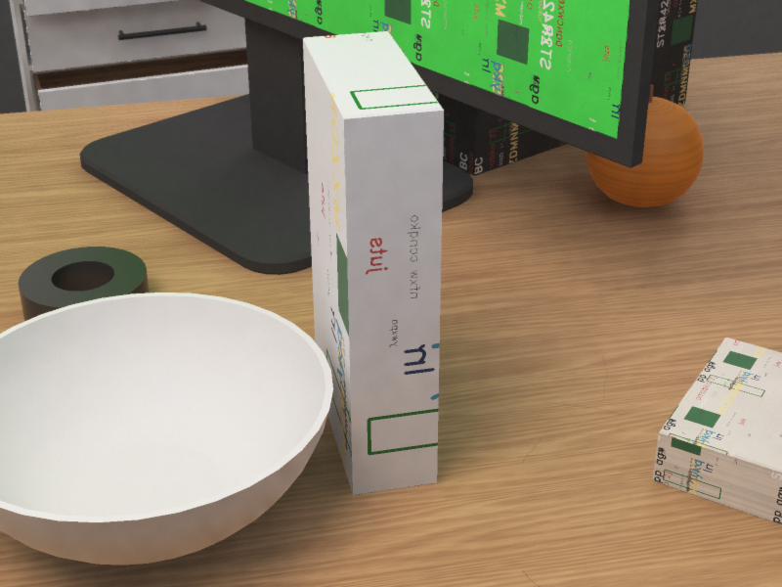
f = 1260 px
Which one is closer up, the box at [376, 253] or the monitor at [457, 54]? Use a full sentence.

Of the box at [376, 253] and the monitor at [457, 54], the camera is closer to the box.

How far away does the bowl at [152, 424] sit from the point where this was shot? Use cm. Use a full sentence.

The bowl at [152, 424] sits 55.9 centimetres from the camera.

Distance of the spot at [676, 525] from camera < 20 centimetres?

No.

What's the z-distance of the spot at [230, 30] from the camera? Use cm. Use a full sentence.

The distance from the camera to the spot at [230, 30] is 248.5 centimetres.

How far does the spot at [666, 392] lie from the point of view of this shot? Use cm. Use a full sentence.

The depth at the spot at [666, 392] is 59.0 centimetres.

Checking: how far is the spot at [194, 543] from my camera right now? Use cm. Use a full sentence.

Relative to the camera, the spot at [194, 543] sits at a depth of 45.6 centimetres.

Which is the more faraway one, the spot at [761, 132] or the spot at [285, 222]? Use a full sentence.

Out of the spot at [761, 132] and the spot at [285, 222], the one further from the camera is the spot at [761, 132].

